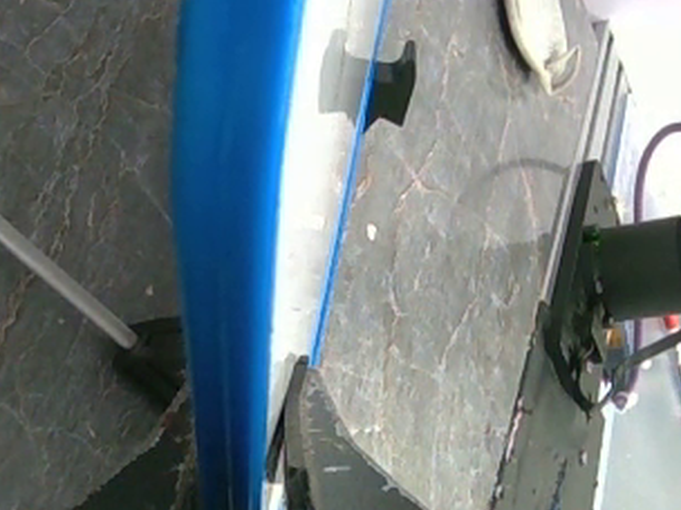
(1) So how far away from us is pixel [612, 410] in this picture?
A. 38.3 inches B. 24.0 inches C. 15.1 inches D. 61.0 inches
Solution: B
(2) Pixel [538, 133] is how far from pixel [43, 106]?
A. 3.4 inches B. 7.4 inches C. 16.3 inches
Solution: C
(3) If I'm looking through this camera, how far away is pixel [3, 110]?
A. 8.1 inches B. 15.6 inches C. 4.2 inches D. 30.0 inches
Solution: A
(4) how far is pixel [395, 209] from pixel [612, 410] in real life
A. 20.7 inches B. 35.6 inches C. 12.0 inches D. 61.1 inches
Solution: C
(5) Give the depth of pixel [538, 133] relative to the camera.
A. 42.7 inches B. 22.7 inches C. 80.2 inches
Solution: B
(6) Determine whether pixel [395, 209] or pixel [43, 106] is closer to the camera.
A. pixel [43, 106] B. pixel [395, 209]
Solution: A
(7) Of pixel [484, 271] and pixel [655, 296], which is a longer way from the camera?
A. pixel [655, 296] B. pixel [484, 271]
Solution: A
